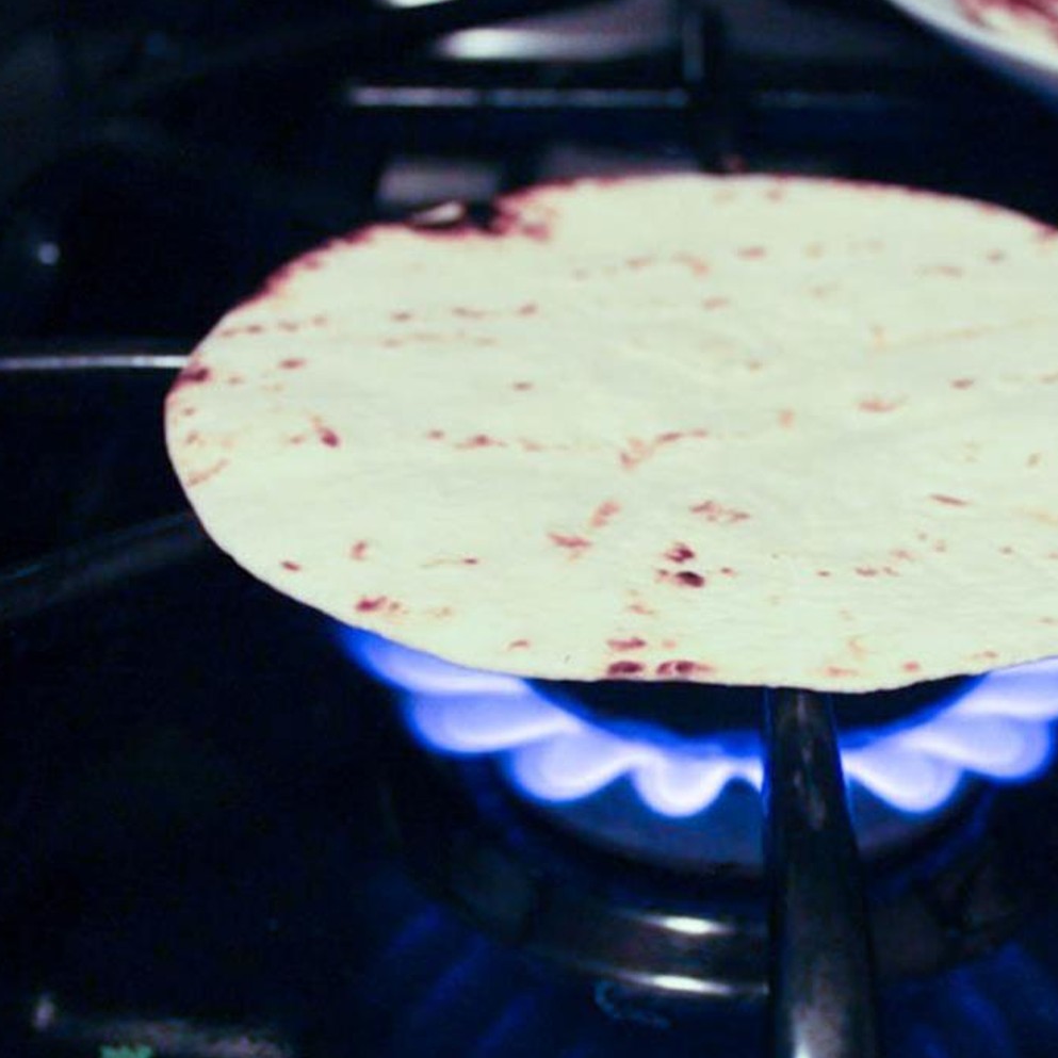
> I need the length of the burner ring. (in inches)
4.3 inches
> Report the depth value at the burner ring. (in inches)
15.8 inches
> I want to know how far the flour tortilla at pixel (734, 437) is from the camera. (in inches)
16.4 inches
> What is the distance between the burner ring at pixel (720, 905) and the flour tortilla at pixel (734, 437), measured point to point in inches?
3.3 inches
